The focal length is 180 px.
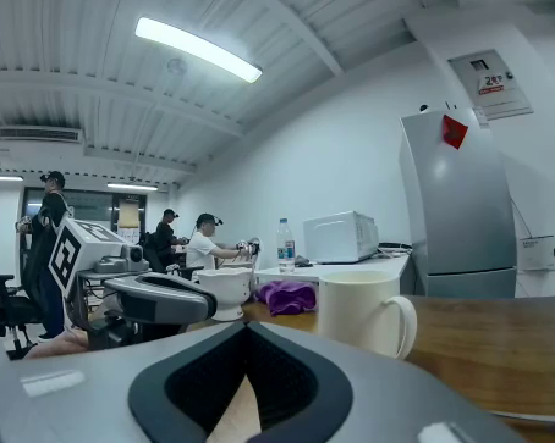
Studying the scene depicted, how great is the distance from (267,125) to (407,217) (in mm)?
1904

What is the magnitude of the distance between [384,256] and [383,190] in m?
0.62

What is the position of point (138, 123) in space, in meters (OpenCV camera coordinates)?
(-1.864, -1.424, 2.003)

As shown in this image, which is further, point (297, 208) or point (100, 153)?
point (100, 153)

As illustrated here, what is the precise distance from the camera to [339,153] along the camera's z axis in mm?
1641

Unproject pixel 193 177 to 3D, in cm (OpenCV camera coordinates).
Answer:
(-171.4, -94.7, 356.4)

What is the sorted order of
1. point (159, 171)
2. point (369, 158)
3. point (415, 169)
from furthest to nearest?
1. point (159, 171)
2. point (369, 158)
3. point (415, 169)

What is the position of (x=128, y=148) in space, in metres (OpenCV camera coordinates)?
(-2.437, -1.311, 2.436)

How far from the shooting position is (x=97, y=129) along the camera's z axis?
177.6 centimetres

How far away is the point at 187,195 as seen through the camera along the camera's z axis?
369.3 cm

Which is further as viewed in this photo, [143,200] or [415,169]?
[143,200]

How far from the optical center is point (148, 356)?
0.05 meters

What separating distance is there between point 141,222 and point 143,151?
169.5 cm

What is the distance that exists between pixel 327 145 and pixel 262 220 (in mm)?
1091

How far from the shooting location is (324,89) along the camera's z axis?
175.6 centimetres

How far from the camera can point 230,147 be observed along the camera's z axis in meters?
2.76

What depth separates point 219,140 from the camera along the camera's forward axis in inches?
109.72

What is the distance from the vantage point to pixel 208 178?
123.18 inches

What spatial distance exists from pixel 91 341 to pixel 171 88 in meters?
2.43

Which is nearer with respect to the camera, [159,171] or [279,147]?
[279,147]

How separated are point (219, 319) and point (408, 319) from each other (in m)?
0.28

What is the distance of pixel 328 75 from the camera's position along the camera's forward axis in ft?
5.68

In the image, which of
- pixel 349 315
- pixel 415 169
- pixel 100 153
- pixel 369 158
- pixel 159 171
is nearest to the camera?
pixel 349 315
